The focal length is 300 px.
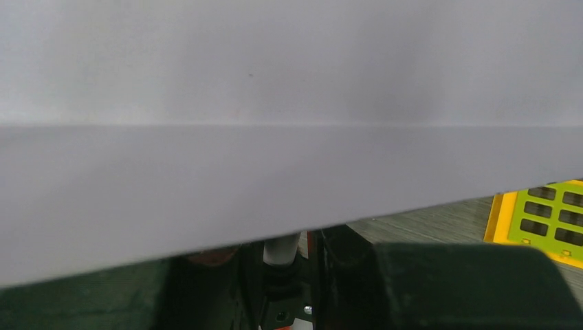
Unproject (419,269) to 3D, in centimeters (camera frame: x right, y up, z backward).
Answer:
(1.4, -1.2, -3.3)

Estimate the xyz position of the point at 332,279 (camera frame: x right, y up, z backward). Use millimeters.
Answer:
(8, -24, -64)

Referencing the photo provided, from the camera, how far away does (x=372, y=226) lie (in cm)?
30.0

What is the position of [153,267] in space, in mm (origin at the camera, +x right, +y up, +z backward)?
(-17, -13, -37)

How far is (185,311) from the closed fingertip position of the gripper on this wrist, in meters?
0.104

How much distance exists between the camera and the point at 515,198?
235 mm

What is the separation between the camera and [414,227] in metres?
0.285

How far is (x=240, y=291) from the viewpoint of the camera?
7.4 centimetres

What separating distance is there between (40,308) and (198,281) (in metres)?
0.020

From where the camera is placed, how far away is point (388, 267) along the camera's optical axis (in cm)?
3.7

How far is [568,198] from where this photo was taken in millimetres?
222

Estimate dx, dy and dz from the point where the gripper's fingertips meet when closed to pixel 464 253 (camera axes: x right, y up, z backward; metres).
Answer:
(0.023, 0.007, 0.115)

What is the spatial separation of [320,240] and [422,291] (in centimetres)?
6.0

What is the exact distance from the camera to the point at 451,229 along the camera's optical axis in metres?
0.274

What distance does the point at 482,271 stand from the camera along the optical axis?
0.108 feet

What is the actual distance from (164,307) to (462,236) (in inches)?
11.46

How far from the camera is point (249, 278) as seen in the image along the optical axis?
89 millimetres
